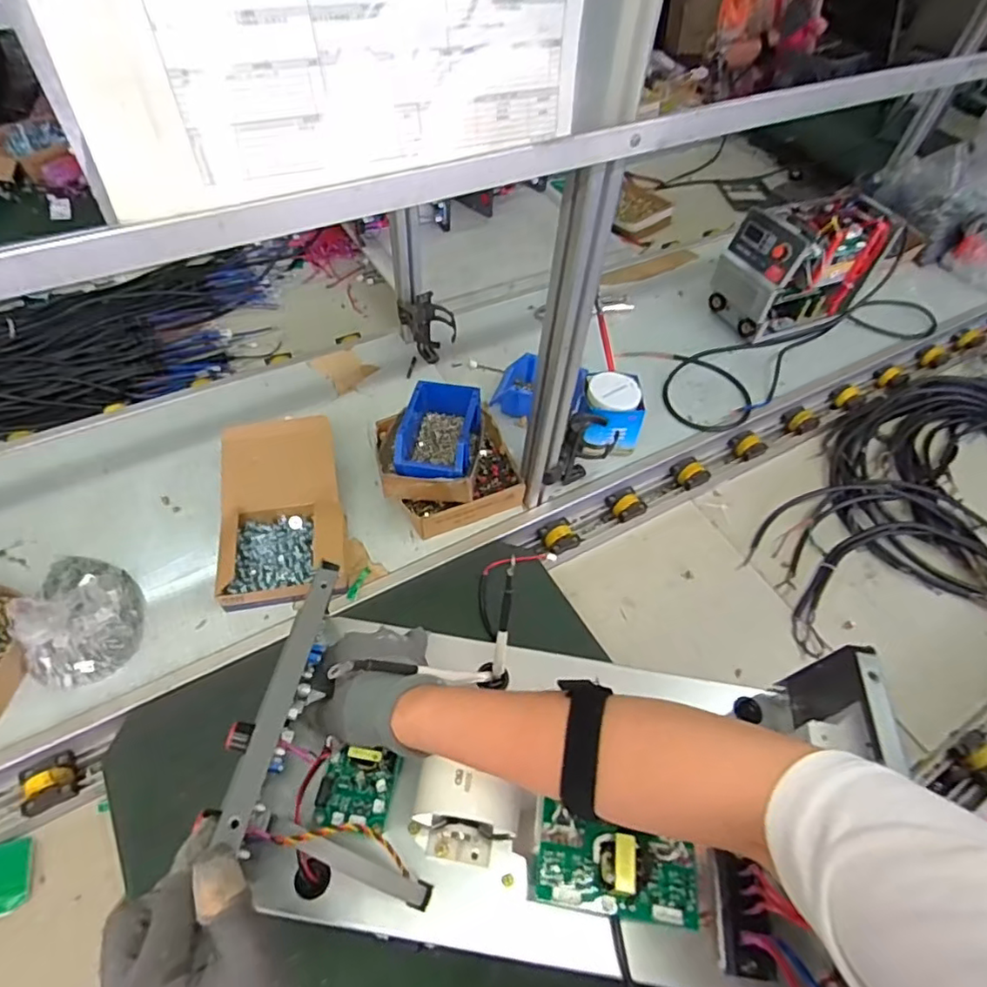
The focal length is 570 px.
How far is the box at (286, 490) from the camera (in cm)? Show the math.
Opposite edges: (282, 418), (280, 603)
Real size ≈ 27.0 cm
Size in the image = √((282 - 280)² + (603 - 418)²) = 185 px
Depth = focal length × real size / size in the image = 570 × 27.0 / 185 = 83.2 cm
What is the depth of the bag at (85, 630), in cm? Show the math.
Opposite edges: (9, 621), (144, 621)
Real size ≈ 17.2 cm
Size in the image = 144 - 9 = 135 px
Depth = focal length × real size / size in the image = 570 × 17.2 / 135 = 72.6 cm
